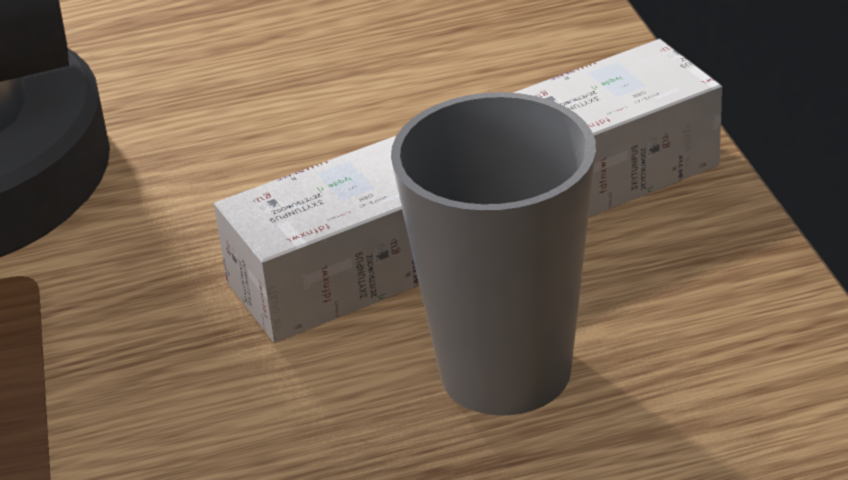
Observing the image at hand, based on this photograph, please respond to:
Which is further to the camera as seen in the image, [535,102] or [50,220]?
[50,220]

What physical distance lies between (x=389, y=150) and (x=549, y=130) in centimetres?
9.6

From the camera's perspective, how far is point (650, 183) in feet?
2.422

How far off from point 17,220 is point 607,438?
0.247 m

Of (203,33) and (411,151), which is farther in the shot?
(203,33)

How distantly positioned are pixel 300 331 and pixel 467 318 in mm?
91

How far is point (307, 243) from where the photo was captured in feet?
2.194

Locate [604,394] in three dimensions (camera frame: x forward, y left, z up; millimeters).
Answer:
(653, -62, -53)

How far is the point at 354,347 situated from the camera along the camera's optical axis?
68.1cm

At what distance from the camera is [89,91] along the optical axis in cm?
76.5

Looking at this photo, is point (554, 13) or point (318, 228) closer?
point (318, 228)

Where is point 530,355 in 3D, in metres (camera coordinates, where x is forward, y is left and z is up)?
(0.630, -0.035, -0.038)

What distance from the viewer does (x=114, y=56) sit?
2.788 feet

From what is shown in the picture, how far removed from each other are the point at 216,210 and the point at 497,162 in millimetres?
112

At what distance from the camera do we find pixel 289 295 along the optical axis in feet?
2.220

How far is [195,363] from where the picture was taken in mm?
680

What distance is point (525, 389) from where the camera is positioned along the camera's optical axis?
2.100 ft
